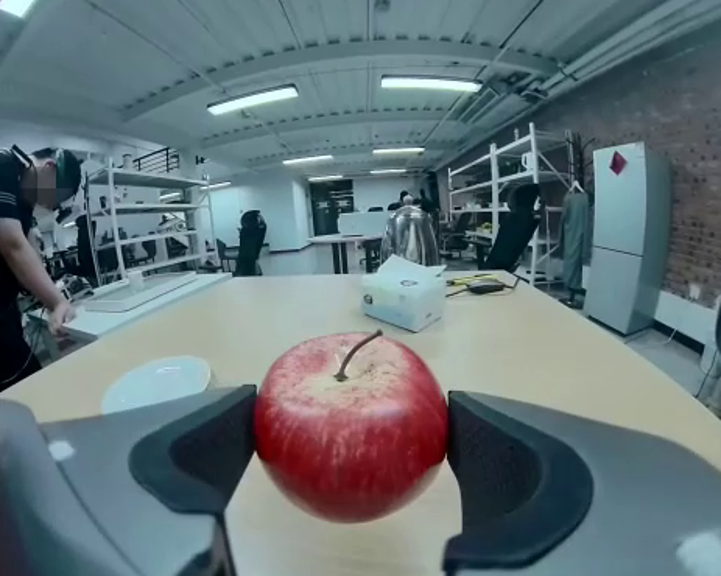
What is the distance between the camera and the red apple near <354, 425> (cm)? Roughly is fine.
It's roughly 6 centimetres from the lens.
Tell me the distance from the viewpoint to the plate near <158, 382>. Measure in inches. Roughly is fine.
The plate near <158, 382> sits about 10 inches away.
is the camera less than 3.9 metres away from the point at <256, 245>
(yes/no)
yes
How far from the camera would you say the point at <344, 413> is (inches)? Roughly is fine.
Depth: 3 inches.
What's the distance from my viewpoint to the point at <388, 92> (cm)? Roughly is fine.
That's 289 centimetres.
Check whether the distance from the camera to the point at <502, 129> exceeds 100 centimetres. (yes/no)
yes
